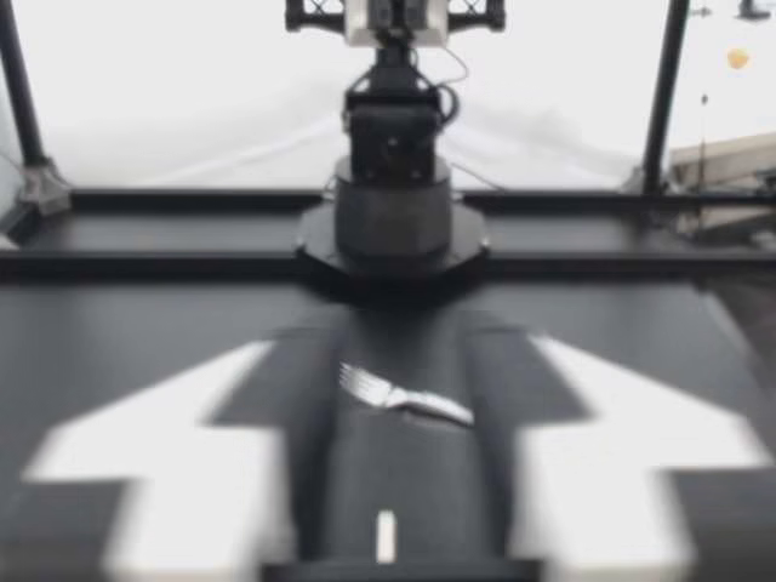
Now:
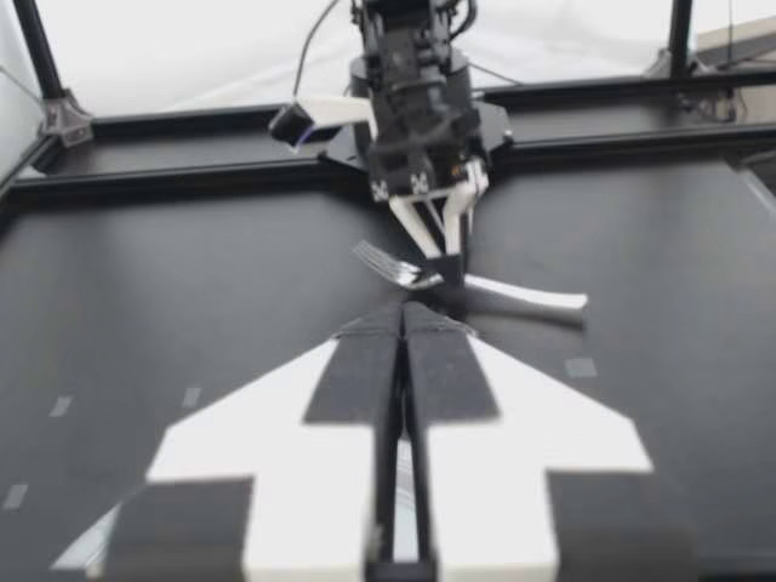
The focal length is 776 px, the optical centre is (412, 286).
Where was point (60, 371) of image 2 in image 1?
[14, 467]
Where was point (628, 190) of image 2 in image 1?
[597, 310]
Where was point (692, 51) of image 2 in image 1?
[665, 171]
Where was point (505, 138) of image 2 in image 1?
[480, 247]
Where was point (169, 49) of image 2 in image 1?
[155, 121]
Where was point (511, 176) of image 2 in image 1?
[484, 285]
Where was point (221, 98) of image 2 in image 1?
[203, 176]
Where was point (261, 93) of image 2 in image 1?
[243, 174]
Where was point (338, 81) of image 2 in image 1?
[321, 168]
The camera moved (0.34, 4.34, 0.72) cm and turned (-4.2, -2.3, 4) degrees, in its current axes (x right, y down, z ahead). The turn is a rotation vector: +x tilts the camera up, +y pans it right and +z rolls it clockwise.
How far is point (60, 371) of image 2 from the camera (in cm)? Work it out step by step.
Same point in image 1: (14, 467)
Lens distortion: small
Corrected for the turn = (14, 467) rotated by (4.2, 2.3, -4) degrees = (69, 430)
Disparity in y = 430 − 371 = 59 px
Pixels from centre = 430 − 286 = 144 px
Depth = (focal length × move down − pixels from centre × move ahead) ÷ disparity = (776 × 4.34 − 144 × 0.72) ÷ 59 = (3367.84 − 103.68) ÷ 59 = 3264.16 ÷ 59 = 55.3 cm
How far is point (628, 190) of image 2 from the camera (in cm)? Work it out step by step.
Same point in image 1: (597, 310)
Lens distortion: small
Corrected for the turn = (597, 310) rotated by (4.2, 2.3, -4) degrees = (630, 239)
Disparity in y = 239 − 190 = 49 px
Pixels from centre = 239 − 286 = -47 px
Depth = (focal length × move down − pixels from centre × move ahead) ÷ disparity = (776 × 4.34 − (-47) × 0.72) ÷ 49 = (3367.84 − (-33.84)) ÷ 49 = 3401.68 ÷ 49 = 69.4 cm
